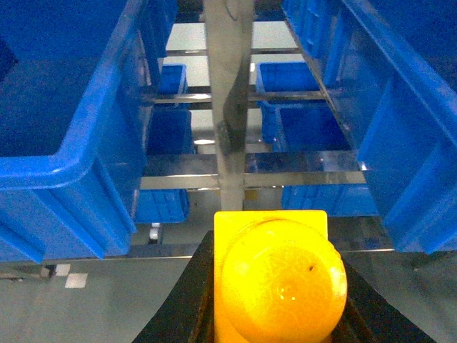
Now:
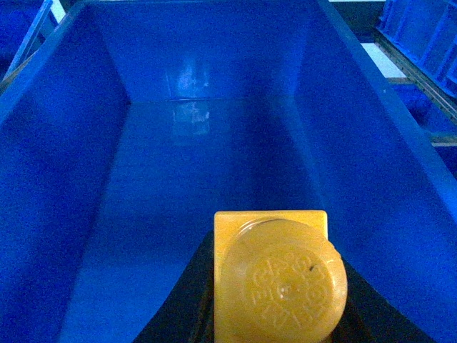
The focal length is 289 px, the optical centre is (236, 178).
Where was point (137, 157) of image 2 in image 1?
[5, 108]
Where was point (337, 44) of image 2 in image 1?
out of view
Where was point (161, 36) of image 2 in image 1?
out of view
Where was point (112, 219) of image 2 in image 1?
out of view
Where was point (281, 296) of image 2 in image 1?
moved
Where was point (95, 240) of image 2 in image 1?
out of view
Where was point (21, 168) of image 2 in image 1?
out of view
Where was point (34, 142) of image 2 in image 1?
out of view
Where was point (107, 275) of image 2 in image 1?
out of view
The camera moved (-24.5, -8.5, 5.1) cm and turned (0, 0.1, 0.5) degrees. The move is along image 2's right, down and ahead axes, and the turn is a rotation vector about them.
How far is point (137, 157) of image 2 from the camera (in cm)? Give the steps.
In image 1: (5, 108)
Lens distortion: small
Without the rotation = (5, 108) rotated by (0, -0.1, -0.5) degrees = (4, 110)
Parallax in x = 4 − 137 = -133 px
Pixels from centre = 4 − 236 = -232 px
Depth = (focal length × move right − pixels from centre × move ahead) / parallax = (289 × (-24.5) − (-232) × 5.1) / (-133) = (-7080.5 − (-1183.2)) / (-133) = -5897.3 / (-133) = 44.3 cm
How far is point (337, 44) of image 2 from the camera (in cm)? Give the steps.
In image 1: out of view, so can't triangulate
Estimated depth ≈ 33.7 cm
